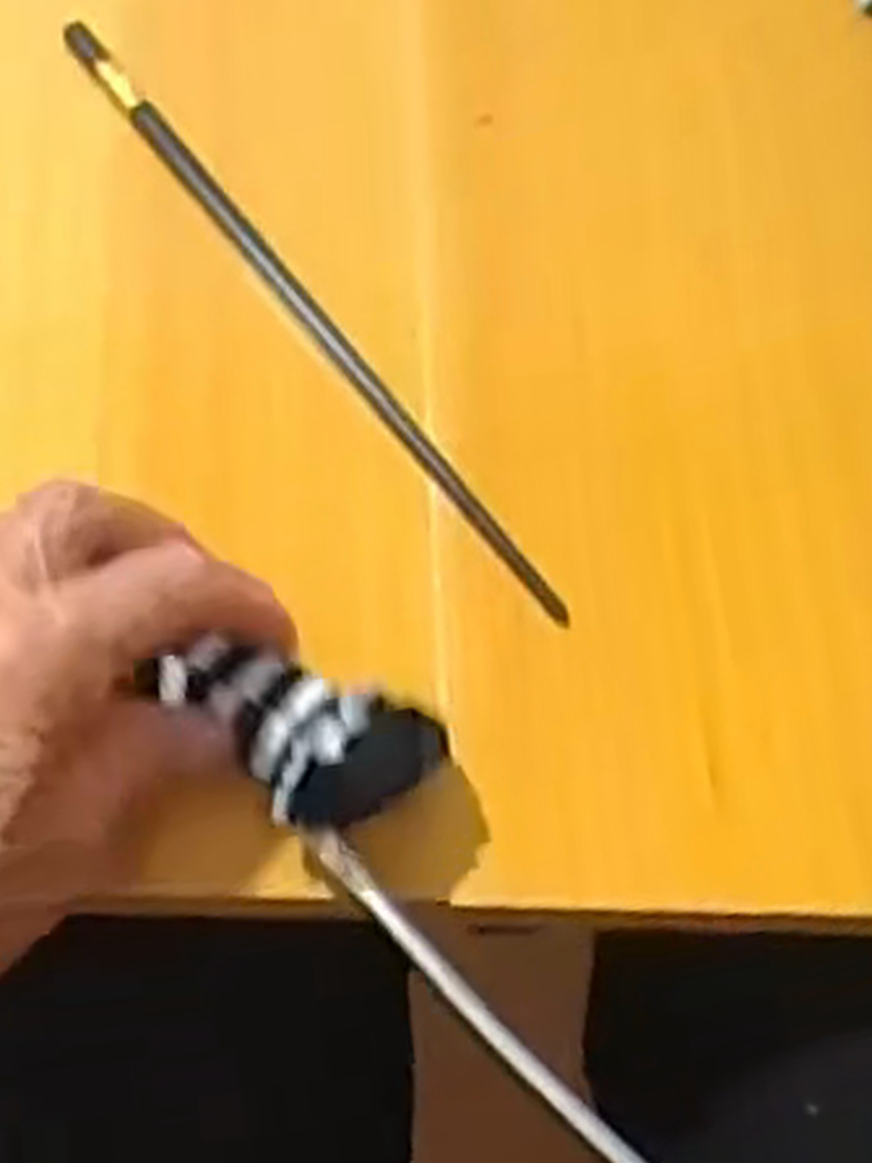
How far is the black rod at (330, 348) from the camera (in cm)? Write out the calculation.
Edge pixels: (68, 26), (568, 624)
Actual size ≈ 21.2 cm
Size in the image = sqrt((568 - 68)^2 + (624 - 26)^2) = 779 px
Focal length ≈ 1660 px
Depth = focal length * actual size / size in the image = 1660 * 21.2 / 779 = 45.2 cm
